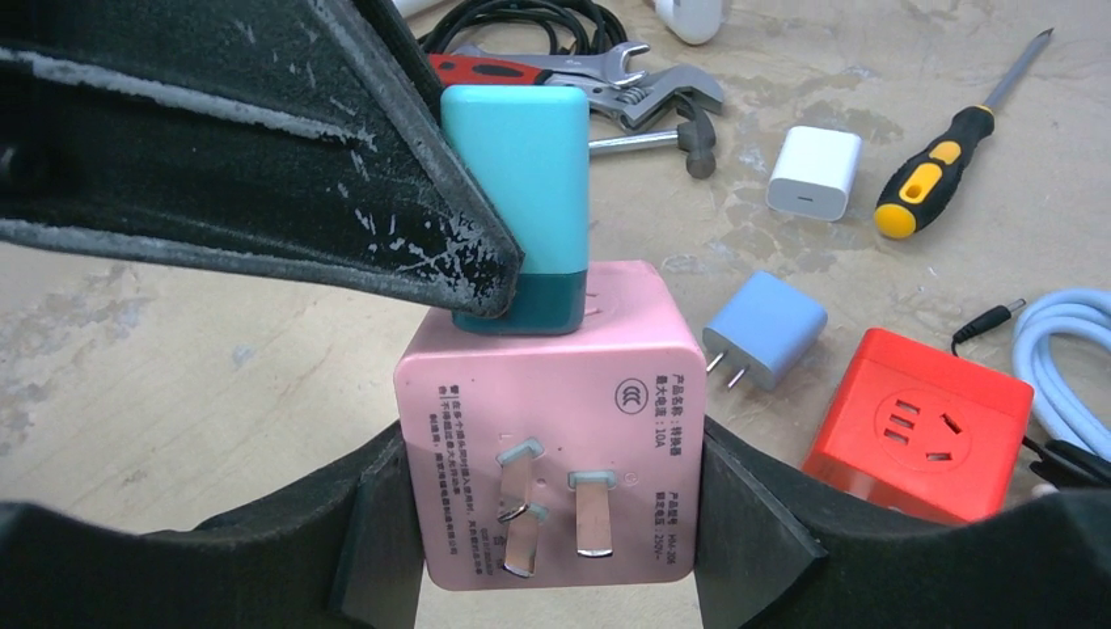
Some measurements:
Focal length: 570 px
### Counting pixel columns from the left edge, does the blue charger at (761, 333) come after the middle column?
yes

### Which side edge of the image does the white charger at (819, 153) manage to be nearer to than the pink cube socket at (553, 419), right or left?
right

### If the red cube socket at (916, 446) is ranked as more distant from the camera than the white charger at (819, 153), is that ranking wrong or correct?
wrong

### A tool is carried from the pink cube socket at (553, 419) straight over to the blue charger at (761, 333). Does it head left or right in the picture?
right

